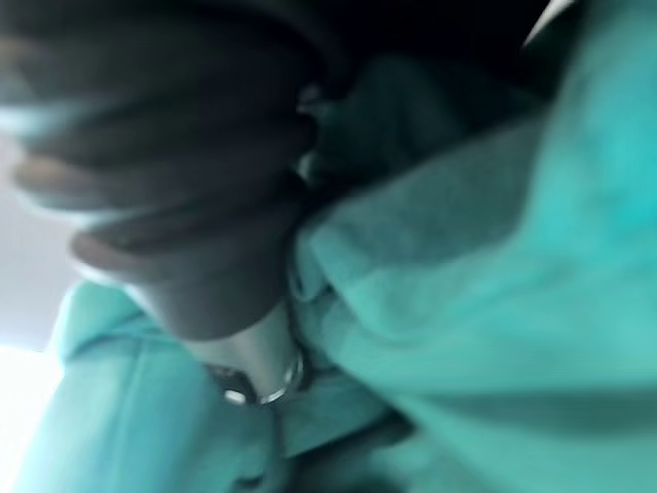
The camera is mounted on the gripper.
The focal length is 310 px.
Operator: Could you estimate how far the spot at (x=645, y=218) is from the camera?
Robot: 9.0 cm
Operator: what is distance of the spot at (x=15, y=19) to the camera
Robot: 8.6 cm
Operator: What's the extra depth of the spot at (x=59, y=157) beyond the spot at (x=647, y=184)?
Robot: 2.6 cm
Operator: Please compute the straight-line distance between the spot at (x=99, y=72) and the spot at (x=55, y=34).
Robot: 1.4 cm
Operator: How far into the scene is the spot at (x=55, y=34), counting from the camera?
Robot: 8.9 cm
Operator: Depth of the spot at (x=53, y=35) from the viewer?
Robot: 8.9 cm
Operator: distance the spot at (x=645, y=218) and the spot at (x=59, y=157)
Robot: 19.6 cm
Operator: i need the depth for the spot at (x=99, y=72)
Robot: 9.6 cm
